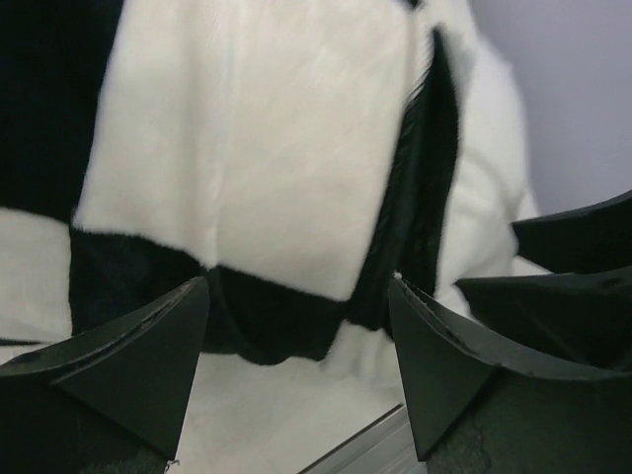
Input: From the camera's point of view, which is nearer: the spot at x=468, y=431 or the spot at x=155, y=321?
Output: The spot at x=468, y=431.
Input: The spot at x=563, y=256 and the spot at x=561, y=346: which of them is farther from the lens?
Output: The spot at x=563, y=256.
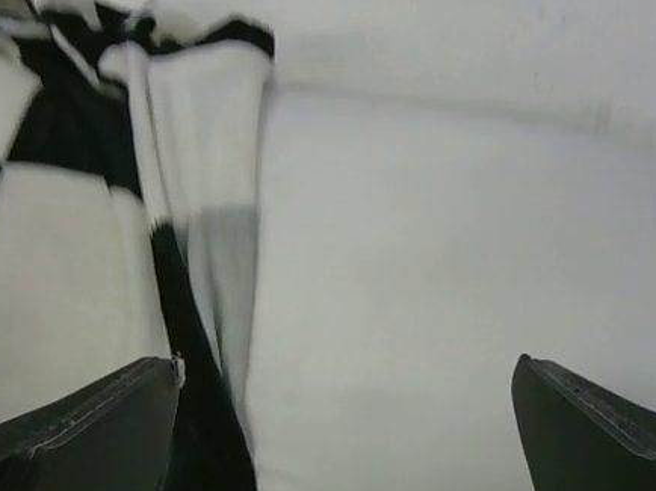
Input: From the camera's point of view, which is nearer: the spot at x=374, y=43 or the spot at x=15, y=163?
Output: The spot at x=15, y=163.
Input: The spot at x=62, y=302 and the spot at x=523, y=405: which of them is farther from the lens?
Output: The spot at x=62, y=302.
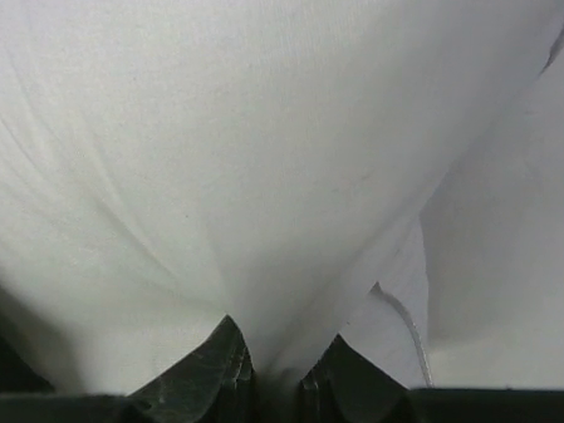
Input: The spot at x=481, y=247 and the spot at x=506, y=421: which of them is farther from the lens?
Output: The spot at x=481, y=247.
